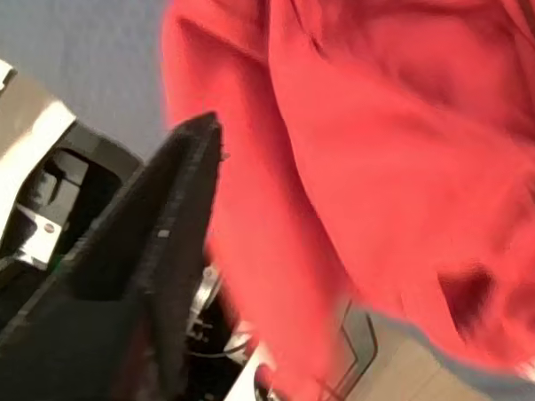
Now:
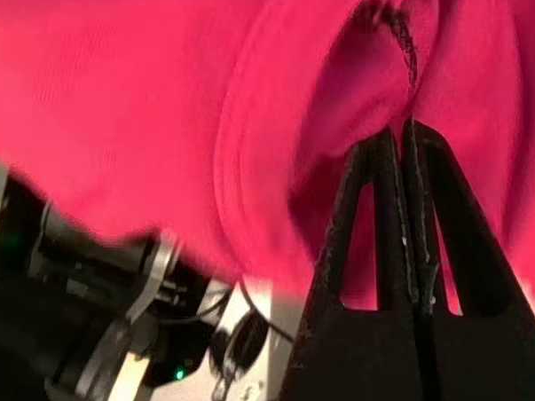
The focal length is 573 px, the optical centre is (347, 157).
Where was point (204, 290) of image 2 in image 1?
[232, 329]
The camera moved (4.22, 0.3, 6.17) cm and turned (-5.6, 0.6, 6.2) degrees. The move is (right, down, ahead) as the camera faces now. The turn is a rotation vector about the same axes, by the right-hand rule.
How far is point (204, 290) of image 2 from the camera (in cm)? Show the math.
In image 1: (232, 329)
Lens distortion: small
Without the rotation = (232, 329) rotated by (5.6, -0.6, -6.2) degrees = (245, 281)
Parallax in x = 245 - 204 = 41 px
Pixels from centre = 245 - 347 = -102 px
Depth = (focal length * move right - pixels from centre * move ahead) / parallax = (573 * 4.22 - (-102) * 6.17) / 41 = (2418.06 - (-629.34)) / 41 = 3047.4 / 41 = 74.3 cm
